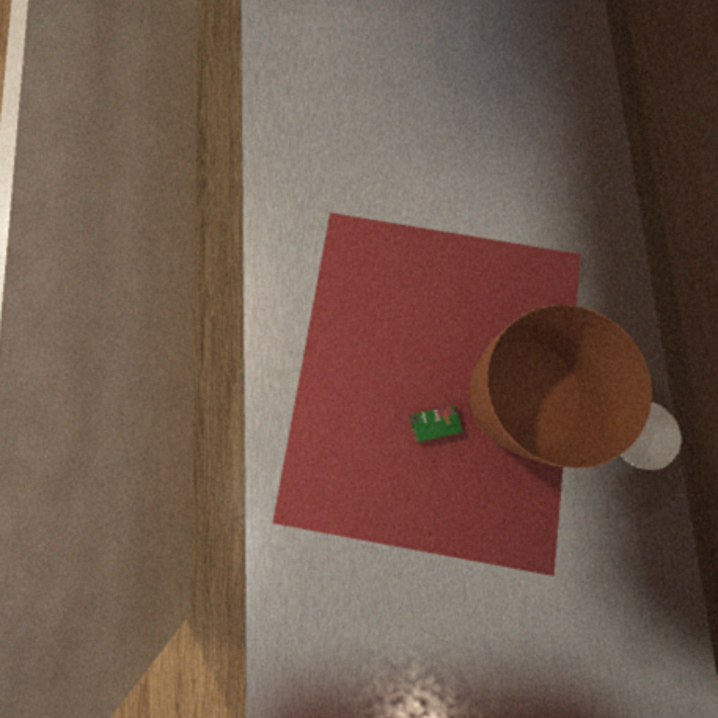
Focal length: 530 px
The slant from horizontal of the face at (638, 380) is 86°.
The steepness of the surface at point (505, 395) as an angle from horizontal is 0°.
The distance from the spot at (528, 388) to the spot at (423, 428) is 0.171 m.
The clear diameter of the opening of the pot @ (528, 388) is 0.196 m.
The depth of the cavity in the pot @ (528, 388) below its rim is 0.137 m.
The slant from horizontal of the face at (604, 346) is 83°.
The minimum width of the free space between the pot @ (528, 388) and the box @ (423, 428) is 0.022 m.
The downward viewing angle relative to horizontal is 79°.
